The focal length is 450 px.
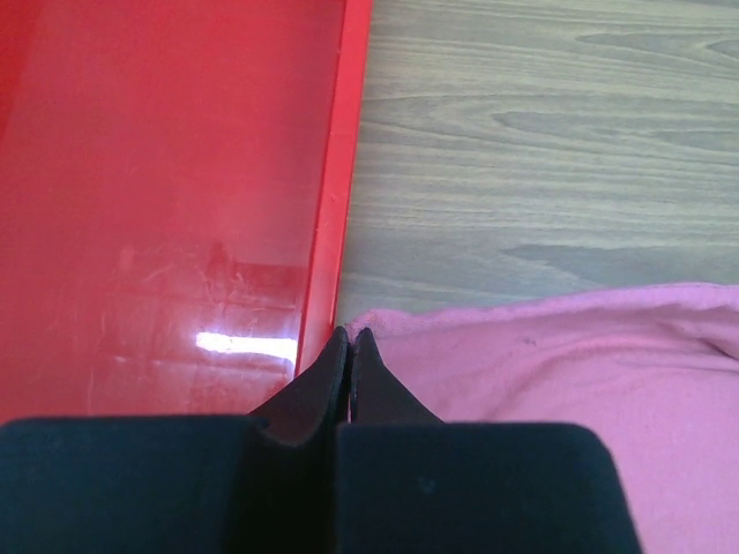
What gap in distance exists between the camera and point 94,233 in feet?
0.888

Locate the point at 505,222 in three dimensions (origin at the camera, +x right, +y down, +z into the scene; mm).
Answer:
(86, -39, 294)

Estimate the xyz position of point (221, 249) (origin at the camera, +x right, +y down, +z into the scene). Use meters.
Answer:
(-0.092, -0.020, 0.275)

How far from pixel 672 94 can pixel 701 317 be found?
162 mm

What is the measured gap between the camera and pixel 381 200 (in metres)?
0.291

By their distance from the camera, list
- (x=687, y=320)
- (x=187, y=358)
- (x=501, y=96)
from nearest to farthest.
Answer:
(x=187, y=358) < (x=687, y=320) < (x=501, y=96)

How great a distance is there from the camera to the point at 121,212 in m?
0.274

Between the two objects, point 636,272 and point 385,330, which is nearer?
point 385,330

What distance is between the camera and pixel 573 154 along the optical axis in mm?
306

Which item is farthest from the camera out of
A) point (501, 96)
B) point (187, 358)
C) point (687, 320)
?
point (501, 96)

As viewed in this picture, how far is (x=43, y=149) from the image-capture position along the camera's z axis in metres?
0.278

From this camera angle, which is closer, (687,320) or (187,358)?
(187,358)

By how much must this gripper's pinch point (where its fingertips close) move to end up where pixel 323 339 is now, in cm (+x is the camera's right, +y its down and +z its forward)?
(-1.5, 0.6, 4.6)

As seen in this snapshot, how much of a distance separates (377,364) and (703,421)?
271 mm

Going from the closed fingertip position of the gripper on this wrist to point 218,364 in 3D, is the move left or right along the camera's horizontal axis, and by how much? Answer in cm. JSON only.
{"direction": "left", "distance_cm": 8.3}

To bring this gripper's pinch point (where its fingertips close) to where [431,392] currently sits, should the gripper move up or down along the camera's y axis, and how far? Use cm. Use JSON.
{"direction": "down", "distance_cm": 4.7}

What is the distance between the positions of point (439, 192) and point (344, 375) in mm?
209

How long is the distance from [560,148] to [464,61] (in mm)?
90

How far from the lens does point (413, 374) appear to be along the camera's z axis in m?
0.269

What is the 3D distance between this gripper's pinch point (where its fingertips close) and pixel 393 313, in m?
0.127

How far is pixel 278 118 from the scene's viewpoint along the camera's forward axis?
29.3cm

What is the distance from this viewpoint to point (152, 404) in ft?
0.842

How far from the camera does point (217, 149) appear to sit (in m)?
0.286

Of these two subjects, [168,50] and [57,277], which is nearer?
[57,277]

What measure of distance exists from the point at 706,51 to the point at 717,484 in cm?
29.9

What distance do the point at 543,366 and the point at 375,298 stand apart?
11.0 cm

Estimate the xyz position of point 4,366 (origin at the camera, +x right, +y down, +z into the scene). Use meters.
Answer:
(-0.209, 0.048, 0.254)
